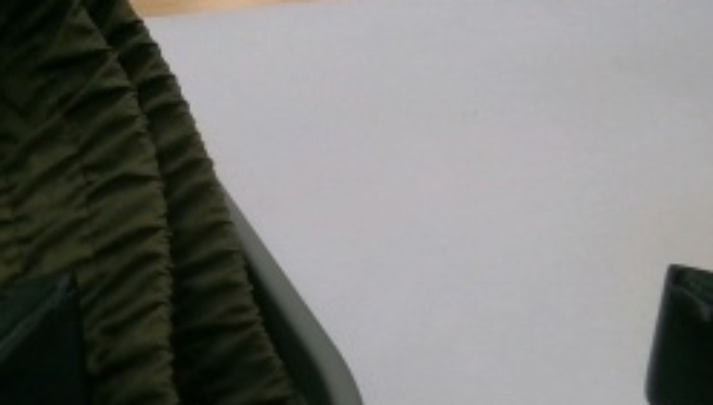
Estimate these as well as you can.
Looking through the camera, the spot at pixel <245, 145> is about 0.304 meters away.
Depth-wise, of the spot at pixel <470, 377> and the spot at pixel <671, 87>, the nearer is the spot at pixel <470, 377>.
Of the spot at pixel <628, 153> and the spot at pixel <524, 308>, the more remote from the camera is the spot at pixel <628, 153>.
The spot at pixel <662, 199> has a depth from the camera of 0.316 meters.
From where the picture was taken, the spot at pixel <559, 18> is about 0.516 meters away.
